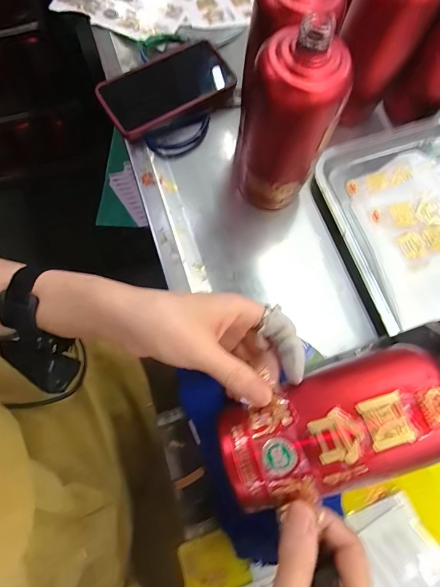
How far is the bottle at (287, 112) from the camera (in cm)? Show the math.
Edges: (313, 13), (274, 210)
True size ≈ 19.7 cm
Size in pixels = √((313 − 274)² + (210 − 13)²) = 201 px
Focal length ≈ 350 px
Depth = focal length × true size ÷ size in pixels = 350 × 19.7 ÷ 201 = 34.3 cm
